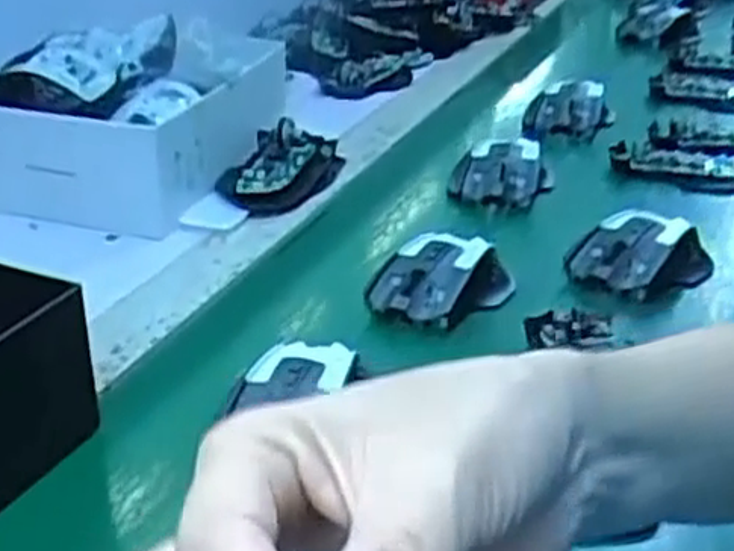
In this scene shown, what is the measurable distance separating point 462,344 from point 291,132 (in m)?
0.281

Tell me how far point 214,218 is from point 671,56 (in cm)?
61.4

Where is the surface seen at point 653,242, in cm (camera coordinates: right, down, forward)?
(18.6, -2.1, 68.8)

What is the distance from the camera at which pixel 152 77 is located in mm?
804

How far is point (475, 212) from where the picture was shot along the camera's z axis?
80.1 cm

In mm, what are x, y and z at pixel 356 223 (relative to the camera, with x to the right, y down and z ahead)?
(-9, -41, 818)

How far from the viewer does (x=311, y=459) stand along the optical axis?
0.668ft

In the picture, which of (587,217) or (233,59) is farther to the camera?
(233,59)

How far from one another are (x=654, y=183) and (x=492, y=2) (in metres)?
0.511

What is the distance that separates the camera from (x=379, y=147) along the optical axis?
0.938 metres

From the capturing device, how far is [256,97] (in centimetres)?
85.9

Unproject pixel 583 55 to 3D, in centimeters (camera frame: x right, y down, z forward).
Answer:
(26.5, -27.1, 129.3)

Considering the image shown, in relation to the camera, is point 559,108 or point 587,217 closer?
point 587,217

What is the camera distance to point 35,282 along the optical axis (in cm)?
51.5

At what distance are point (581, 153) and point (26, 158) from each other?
18.92 inches

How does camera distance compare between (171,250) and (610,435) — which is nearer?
(610,435)

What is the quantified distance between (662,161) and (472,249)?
0.284 metres

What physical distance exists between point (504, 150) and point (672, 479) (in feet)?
1.776

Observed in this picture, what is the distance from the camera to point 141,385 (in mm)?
598

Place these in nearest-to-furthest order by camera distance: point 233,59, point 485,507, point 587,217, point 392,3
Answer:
1. point 485,507
2. point 587,217
3. point 233,59
4. point 392,3

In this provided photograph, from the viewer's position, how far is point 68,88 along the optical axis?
0.752 metres

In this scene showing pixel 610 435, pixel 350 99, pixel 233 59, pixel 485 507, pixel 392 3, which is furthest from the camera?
pixel 392 3

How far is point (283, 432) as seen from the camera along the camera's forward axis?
0.206 metres
